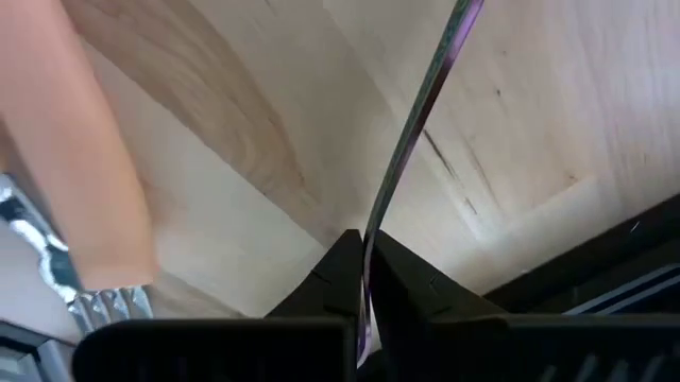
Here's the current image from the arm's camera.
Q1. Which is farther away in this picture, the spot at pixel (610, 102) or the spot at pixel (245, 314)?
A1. the spot at pixel (245, 314)

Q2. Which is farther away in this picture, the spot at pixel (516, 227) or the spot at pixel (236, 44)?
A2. the spot at pixel (516, 227)

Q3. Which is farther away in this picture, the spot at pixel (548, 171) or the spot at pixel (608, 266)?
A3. the spot at pixel (608, 266)

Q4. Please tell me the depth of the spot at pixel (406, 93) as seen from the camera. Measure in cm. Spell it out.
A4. nine centimetres

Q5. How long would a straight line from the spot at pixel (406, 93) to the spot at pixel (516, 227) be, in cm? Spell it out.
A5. eight centimetres

